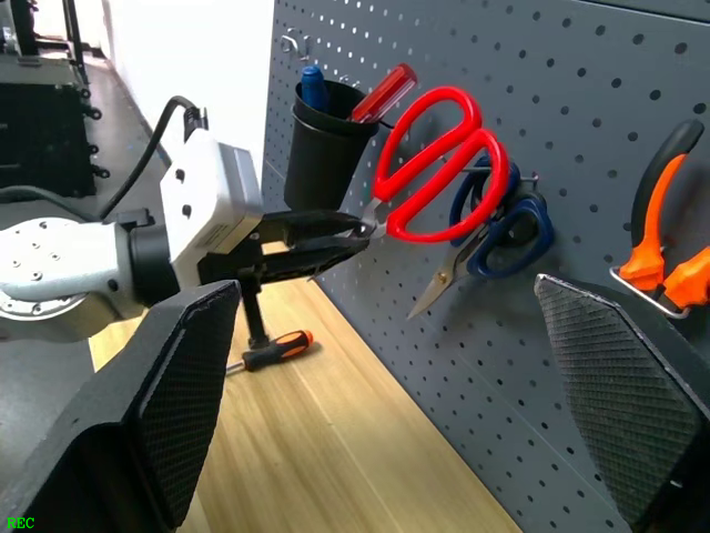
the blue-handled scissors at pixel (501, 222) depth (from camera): 32.0 centimeters.
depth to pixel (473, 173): 32.1 centimeters.
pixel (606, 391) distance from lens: 7.8 centimeters.
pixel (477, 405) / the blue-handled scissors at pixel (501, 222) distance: 21.0 centimeters.
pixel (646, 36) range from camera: 24.7 centimeters.
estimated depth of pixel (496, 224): 32.3 centimeters.
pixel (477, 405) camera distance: 43.9 centimeters.
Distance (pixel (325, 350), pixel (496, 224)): 28.4 centimeters.
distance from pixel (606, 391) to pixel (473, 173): 26.3 centimeters.
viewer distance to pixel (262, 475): 39.5 centimeters.
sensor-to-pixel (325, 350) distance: 53.3 centimeters.
